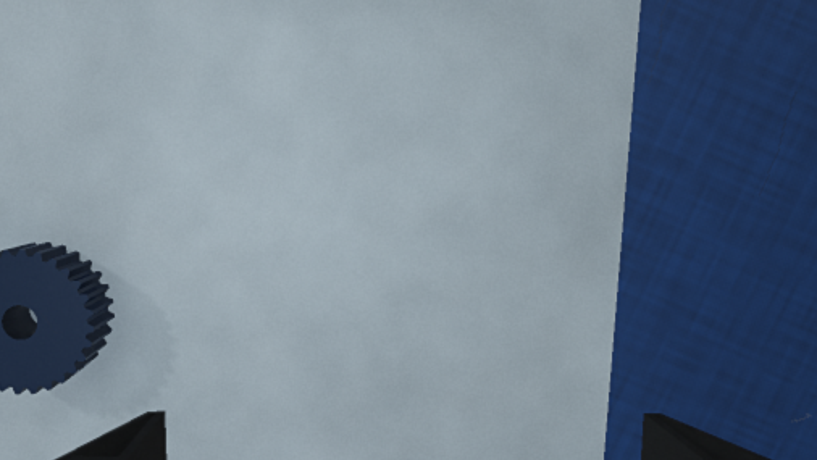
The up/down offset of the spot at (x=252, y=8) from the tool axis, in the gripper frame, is 3.9 inches up.
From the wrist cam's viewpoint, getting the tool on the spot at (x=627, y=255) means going up.
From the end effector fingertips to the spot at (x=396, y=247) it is 4.0 inches.
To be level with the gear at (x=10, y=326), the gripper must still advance 3.4 inches.
